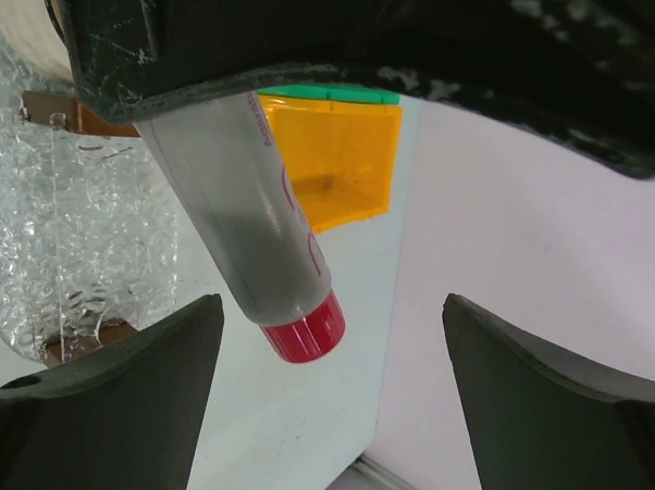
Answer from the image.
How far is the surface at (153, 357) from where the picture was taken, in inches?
3.6 inches
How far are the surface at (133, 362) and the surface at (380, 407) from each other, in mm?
818 millimetres
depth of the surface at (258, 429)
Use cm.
54.6 centimetres
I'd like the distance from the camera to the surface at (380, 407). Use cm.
83.2 centimetres
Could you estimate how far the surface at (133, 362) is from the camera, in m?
0.084 metres
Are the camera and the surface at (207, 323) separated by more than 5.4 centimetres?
yes
